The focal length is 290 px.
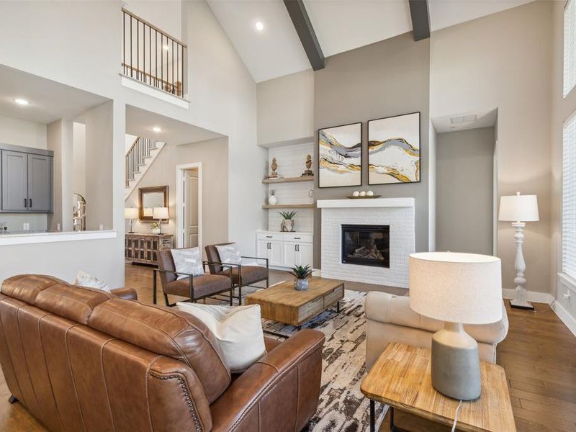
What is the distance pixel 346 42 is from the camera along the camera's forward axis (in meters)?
5.37

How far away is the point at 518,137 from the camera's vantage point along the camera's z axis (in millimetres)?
4071

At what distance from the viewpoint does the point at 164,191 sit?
720 centimetres

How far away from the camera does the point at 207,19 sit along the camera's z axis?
18.4 feet

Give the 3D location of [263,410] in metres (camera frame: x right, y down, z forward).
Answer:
(-0.09, 0.77, 1.16)

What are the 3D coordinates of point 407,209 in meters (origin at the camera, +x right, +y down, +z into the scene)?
(2.01, -0.11, 4.83)

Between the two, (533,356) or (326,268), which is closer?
(533,356)

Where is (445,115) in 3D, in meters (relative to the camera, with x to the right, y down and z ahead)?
(2.55, -1.62, 4.62)

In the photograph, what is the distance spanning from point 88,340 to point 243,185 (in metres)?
5.31

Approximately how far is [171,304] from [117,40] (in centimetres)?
375

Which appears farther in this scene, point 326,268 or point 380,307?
point 326,268

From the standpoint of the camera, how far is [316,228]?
5.92m

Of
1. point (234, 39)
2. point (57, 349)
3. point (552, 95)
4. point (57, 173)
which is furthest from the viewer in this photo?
point (234, 39)

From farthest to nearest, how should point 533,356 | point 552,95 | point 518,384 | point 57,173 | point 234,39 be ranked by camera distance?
1. point 234,39
2. point 57,173
3. point 552,95
4. point 533,356
5. point 518,384

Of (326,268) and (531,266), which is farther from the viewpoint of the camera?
(326,268)

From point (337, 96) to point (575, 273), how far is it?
4458mm

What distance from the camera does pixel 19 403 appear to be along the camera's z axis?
6.54ft

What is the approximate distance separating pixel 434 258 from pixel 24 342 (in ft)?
6.83

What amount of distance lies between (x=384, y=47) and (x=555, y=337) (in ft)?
16.0

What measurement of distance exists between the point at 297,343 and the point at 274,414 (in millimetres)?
329

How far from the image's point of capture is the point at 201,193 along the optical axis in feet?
20.8

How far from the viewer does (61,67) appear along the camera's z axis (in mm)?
3648

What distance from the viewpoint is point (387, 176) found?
5085 mm
